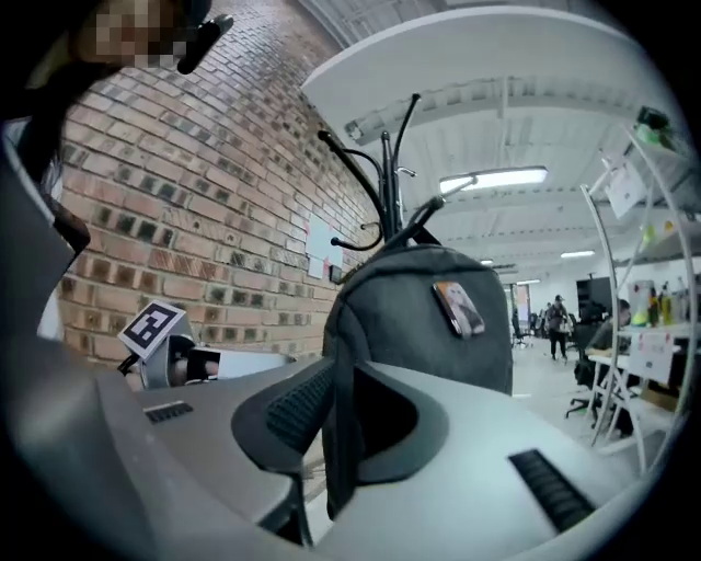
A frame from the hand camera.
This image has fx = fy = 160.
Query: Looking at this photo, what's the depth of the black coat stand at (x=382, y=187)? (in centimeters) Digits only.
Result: 36.3
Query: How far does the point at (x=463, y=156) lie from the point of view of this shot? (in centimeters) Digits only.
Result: 140.6
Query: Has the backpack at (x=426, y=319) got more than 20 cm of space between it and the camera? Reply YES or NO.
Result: NO
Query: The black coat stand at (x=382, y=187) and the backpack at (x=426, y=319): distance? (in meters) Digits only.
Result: 0.333
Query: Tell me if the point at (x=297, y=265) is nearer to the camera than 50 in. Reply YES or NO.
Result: YES
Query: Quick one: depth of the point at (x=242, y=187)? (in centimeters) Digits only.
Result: 49.5
